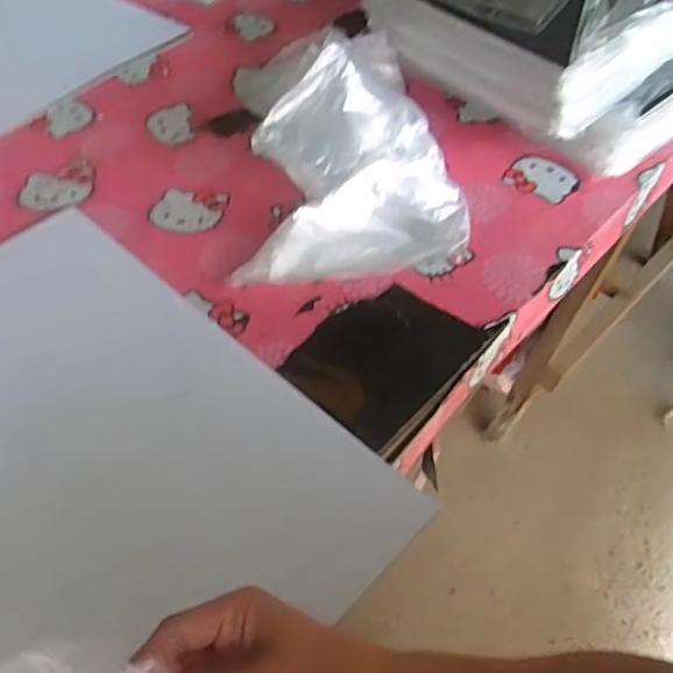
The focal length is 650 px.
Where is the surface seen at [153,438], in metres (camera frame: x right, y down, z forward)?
(-0.174, 0.097, 0.618)

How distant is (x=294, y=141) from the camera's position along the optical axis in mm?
706

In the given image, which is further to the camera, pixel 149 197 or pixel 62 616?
pixel 149 197

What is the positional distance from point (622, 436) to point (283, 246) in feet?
3.823

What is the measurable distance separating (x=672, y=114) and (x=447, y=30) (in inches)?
11.01

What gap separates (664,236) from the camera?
1807mm

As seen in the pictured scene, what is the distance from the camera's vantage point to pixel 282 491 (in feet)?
1.918

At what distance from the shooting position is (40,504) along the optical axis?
1.893ft

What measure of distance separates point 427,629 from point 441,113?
1.000m

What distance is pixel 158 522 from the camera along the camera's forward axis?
1.956ft

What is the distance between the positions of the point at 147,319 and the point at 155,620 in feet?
0.908

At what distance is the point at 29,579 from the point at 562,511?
1.195 meters

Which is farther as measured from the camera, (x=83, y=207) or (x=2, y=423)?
(x=83, y=207)

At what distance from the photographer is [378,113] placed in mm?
727

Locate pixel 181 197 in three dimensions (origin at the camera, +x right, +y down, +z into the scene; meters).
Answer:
(-0.179, -0.160, 0.750)

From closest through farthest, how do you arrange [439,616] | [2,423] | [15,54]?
[2,423], [15,54], [439,616]

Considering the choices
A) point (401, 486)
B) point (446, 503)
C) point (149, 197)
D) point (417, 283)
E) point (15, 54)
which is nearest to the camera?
point (401, 486)

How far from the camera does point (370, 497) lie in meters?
0.547

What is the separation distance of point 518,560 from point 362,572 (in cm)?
94.2

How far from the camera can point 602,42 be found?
0.674 m

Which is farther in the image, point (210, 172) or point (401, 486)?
point (210, 172)

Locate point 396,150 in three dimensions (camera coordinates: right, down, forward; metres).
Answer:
(0.067, -0.207, 0.727)

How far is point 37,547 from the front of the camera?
56.2cm
